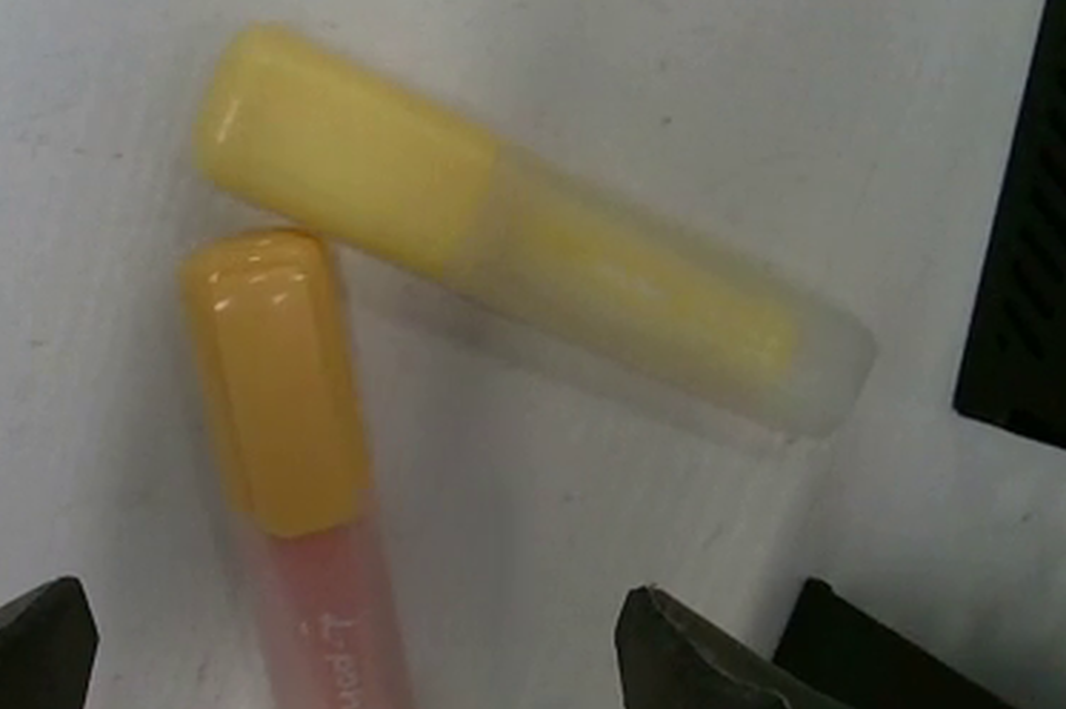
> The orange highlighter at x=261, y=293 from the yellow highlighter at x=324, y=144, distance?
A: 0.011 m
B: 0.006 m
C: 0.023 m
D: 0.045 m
C
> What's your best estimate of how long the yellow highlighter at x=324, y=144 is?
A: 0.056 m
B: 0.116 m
B
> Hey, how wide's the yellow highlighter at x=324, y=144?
0.023 m
